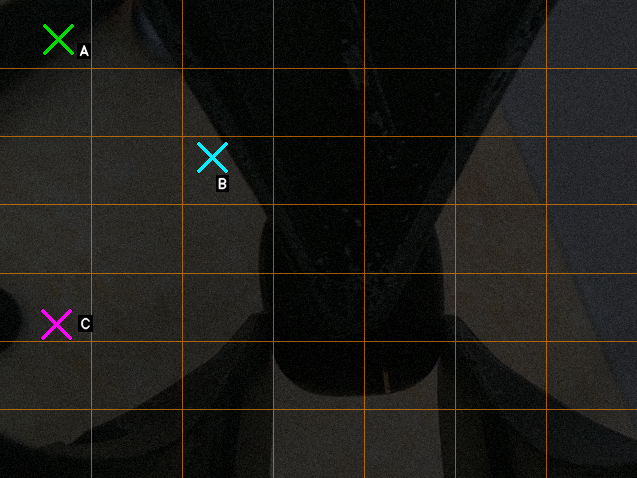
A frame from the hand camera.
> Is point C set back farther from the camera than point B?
No.
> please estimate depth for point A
About 34.9 cm.
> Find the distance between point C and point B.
About 15.0 cm.
